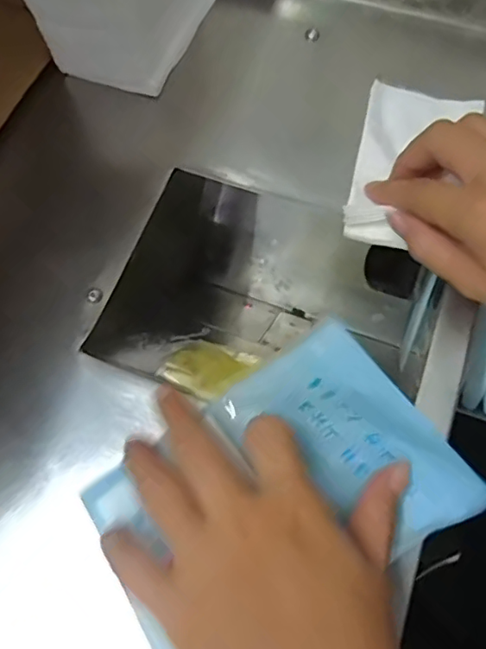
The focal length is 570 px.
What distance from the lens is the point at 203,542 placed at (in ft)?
0.748

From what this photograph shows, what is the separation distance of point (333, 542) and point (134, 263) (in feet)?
0.995

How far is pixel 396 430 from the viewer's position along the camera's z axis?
11.05 inches

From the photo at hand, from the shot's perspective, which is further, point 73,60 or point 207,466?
point 73,60

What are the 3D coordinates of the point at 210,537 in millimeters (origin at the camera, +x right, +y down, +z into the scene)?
(-13, 81, 229)

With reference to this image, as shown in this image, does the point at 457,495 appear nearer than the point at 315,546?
No

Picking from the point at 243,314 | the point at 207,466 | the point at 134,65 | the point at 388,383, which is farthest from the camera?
the point at 243,314

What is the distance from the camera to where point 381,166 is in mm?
324

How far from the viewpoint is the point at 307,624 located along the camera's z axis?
20.3 centimetres

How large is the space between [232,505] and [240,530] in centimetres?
1.2

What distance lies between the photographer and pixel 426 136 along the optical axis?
0.915 feet

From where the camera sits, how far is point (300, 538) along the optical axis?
223mm

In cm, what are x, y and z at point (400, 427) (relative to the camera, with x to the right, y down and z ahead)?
(7.6, 4.9, 28.2)

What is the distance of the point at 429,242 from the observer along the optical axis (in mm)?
283

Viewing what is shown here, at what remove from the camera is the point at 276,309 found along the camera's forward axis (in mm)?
485

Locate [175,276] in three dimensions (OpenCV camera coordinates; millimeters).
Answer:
(-57, -41, 483)

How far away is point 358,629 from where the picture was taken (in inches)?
8.17

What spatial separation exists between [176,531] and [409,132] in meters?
0.252

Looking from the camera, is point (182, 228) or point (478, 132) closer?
point (478, 132)

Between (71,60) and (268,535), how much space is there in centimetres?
30.6

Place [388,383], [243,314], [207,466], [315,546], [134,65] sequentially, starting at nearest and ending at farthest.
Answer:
[315,546], [207,466], [388,383], [134,65], [243,314]

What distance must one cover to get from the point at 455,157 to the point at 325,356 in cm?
12.0

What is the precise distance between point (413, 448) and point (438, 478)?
1.7 cm
